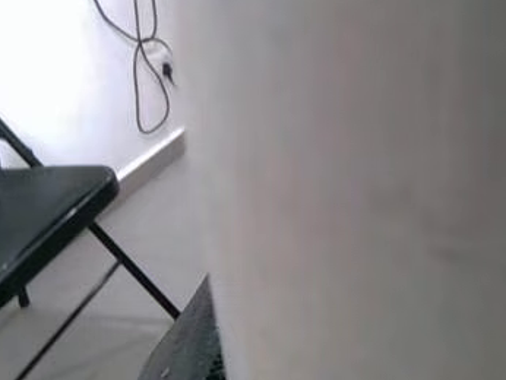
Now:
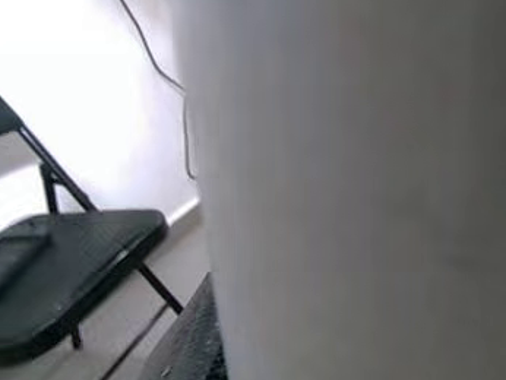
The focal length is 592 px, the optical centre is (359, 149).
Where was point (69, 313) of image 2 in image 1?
[16, 273]
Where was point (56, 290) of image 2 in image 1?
[0, 249]
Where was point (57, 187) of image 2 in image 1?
out of view
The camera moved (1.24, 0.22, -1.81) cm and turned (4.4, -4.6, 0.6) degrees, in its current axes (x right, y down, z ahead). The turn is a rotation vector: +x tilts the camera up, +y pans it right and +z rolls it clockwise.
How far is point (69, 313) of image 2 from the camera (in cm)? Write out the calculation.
Same point in image 1: (16, 273)
Lens distortion: small
Corrected for the turn = (16, 273) rotated by (-4.4, 4.6, -0.6) degrees = (73, 318)
Shift in y = 318 - 313 = 5 px, too small to triangulate
Depth by eye ~ 81.3 cm
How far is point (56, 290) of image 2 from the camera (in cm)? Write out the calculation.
Same point in image 1: (0, 249)
Lens distortion: small
Corrected for the turn = (0, 249) rotated by (-4.4, 4.6, -0.6) degrees = (58, 294)
Shift in y = 294 - 290 = 4 px, too small to triangulate
Depth by eye ~ 83.4 cm
